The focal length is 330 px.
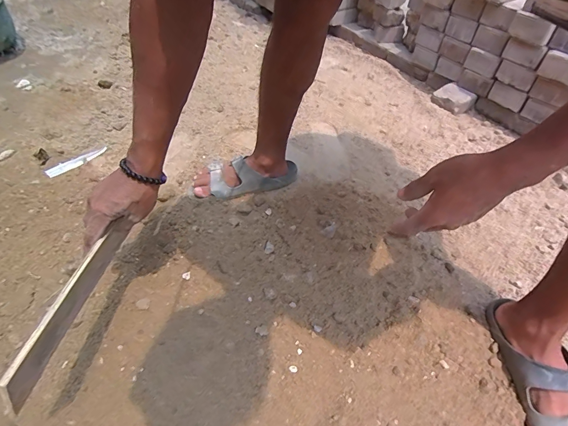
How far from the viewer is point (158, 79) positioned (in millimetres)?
383

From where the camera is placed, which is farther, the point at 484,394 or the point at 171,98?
the point at 484,394

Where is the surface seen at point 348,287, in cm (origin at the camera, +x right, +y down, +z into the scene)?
(12.0, 13.9, 61.7)

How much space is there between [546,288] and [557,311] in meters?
0.035

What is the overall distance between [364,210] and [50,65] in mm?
1189

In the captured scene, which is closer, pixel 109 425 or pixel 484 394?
pixel 109 425

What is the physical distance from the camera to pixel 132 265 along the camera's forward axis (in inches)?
24.19

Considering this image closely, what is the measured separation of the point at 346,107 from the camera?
3.511ft

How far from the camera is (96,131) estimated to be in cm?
90.0

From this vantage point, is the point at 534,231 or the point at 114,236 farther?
the point at 534,231

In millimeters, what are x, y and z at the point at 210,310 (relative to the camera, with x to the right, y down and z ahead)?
(-126, 168, 573)

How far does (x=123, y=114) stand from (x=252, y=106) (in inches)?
14.81

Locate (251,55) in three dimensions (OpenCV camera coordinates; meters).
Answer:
(-0.128, -0.616, 1.302)

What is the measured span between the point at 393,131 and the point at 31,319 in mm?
948

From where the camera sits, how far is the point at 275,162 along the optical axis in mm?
757

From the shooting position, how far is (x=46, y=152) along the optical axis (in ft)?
2.672

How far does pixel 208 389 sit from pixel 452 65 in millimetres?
1162

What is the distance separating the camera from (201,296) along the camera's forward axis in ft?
1.926

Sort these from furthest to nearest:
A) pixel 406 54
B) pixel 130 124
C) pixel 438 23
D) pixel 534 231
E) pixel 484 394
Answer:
pixel 406 54, pixel 438 23, pixel 130 124, pixel 534 231, pixel 484 394

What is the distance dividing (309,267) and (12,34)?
1409 millimetres

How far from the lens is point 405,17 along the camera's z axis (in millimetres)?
1247

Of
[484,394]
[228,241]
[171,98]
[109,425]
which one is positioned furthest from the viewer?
[228,241]

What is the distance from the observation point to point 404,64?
123.5cm
